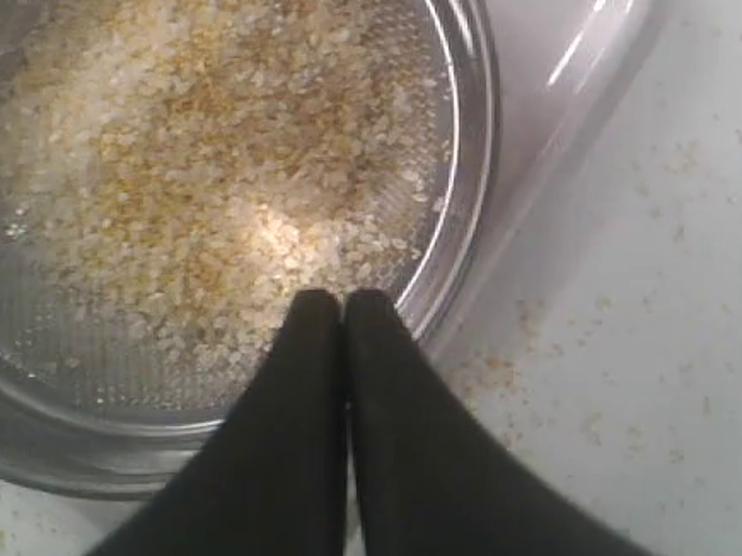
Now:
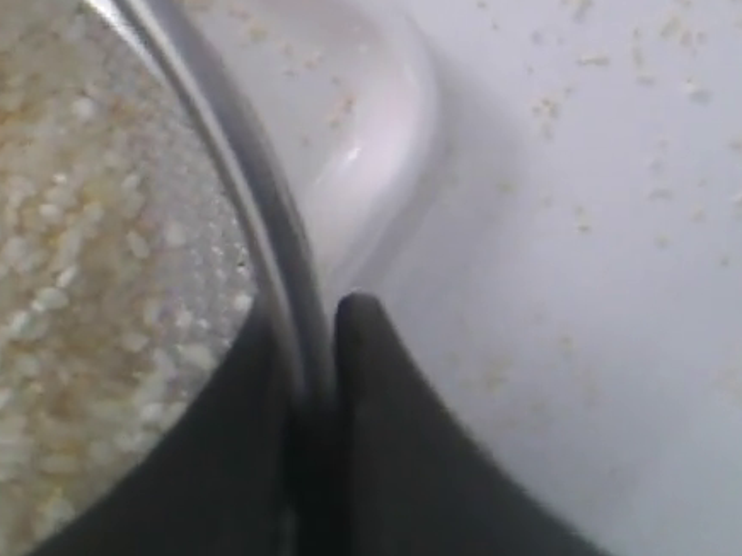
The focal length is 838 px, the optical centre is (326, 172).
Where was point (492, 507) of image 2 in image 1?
on the gripper
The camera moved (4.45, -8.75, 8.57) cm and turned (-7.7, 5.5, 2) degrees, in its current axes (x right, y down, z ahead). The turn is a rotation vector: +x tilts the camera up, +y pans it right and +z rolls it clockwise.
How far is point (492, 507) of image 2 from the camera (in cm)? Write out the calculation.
Same point in image 1: it moves with the camera, so can't triangulate
Depth by eye ≈ 7.5 cm
